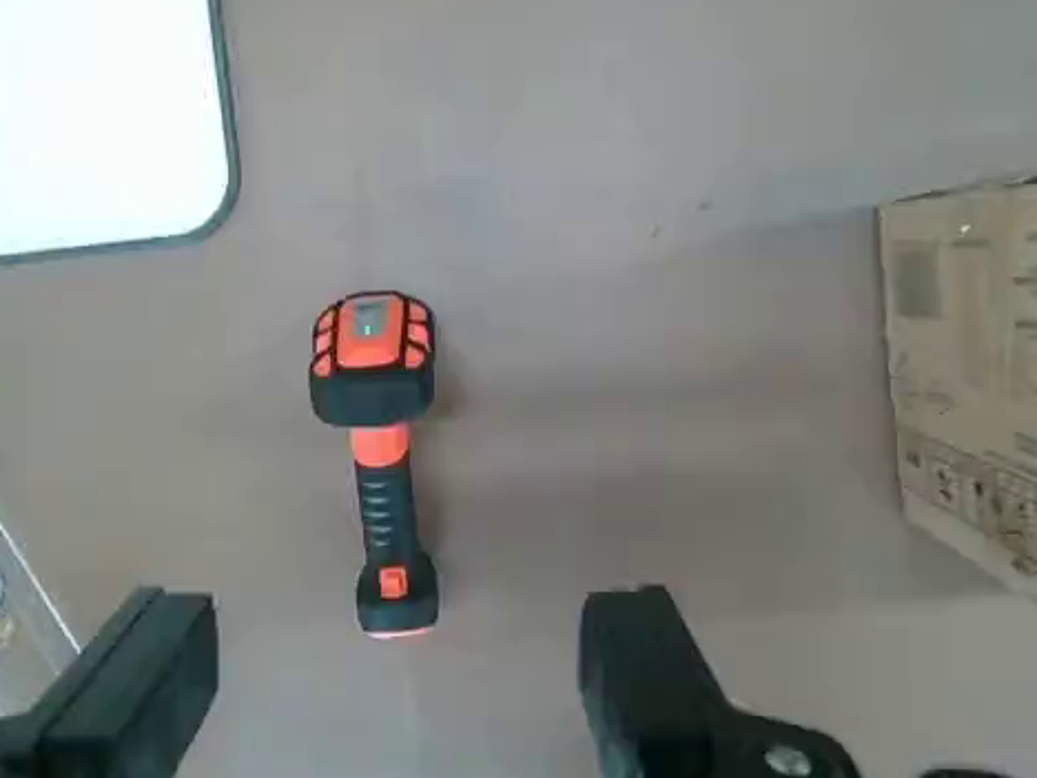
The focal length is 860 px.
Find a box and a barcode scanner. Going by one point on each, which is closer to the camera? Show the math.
Box: at (1020, 287), depth ≈ 38.6 cm
Barcode scanner: at (375, 338), depth ≈ 46.6 cm
Depths: 38.6 < 46.6
Answer: box
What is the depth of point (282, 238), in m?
0.546
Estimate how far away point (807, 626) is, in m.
0.556
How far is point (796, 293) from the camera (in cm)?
53.5
